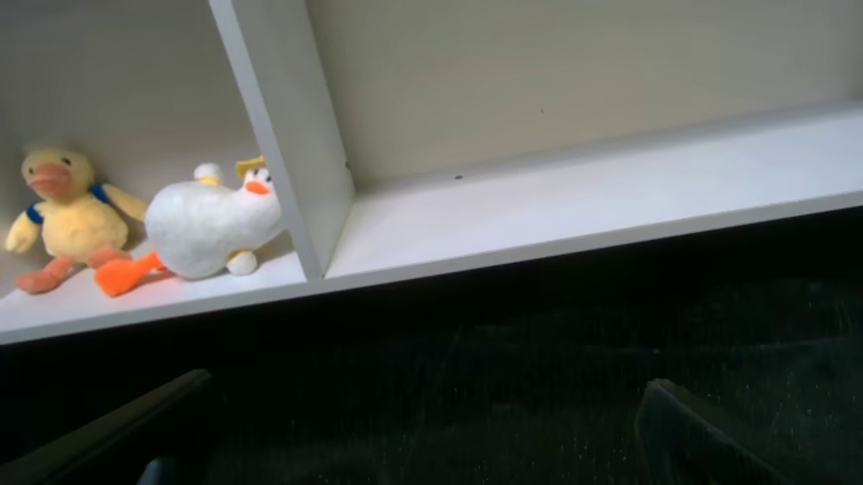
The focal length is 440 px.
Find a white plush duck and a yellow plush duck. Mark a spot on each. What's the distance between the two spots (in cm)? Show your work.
White plush duck: pixel (202, 231), depth ≈ 31.9 cm
Yellow plush duck: pixel (61, 209), depth ≈ 39.2 cm
Difference across the image ≈ 16.6 cm
Depth difference = 39.2 - 31.9 = 7.3 cm
Total distance = √(difference across the image² + depth difference²) = √(16.6² + 7.3²) = 18.1 cm
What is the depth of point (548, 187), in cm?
39.7
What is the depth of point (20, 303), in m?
0.373
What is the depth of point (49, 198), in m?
0.392
